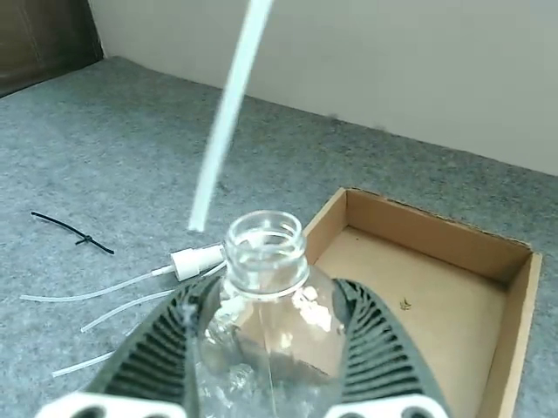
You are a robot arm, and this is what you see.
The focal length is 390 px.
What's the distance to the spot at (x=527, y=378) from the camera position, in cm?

25.0 centimeters.

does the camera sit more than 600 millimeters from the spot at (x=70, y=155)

No.

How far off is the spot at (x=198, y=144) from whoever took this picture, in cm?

47.8 centimeters.

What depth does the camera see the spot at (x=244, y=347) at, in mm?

100 millimeters.

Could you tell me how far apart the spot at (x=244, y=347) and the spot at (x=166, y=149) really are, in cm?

40.9 centimeters.

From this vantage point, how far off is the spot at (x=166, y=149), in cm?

47.1 centimeters.

